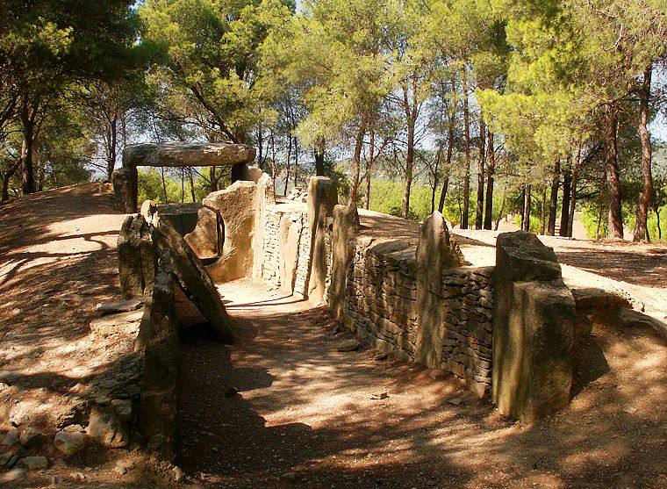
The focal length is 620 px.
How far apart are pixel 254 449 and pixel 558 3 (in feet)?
49.2

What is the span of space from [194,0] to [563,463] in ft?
89.3

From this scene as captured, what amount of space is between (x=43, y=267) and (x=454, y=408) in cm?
782

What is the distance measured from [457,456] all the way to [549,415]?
98cm

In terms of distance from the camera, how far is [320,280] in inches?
493

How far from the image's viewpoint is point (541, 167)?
2322 centimetres

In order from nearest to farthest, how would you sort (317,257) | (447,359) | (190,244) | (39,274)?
1. (447,359)
2. (39,274)
3. (317,257)
4. (190,244)

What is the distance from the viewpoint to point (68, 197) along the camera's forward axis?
2058cm

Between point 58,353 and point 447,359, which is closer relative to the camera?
point 58,353

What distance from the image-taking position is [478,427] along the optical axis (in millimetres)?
6070

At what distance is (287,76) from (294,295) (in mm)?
15969

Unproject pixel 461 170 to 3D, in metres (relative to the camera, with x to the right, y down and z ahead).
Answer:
(5.91, -3.41, 28.47)

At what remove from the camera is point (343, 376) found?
8.54 m

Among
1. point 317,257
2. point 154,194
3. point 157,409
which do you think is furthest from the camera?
point 154,194

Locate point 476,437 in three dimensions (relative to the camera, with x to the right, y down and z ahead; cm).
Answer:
(135, 182, 580)

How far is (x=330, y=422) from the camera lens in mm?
6836

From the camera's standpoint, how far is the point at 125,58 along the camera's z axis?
16.6 metres

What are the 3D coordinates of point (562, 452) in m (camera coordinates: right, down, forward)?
(1.86, 1.69, 5.00)

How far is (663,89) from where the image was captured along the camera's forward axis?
53.3ft

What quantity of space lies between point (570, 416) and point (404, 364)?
3.16 m

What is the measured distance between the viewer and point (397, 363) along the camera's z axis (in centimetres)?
862

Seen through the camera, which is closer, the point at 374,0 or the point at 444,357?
the point at 444,357

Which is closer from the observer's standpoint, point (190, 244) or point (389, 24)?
point (190, 244)
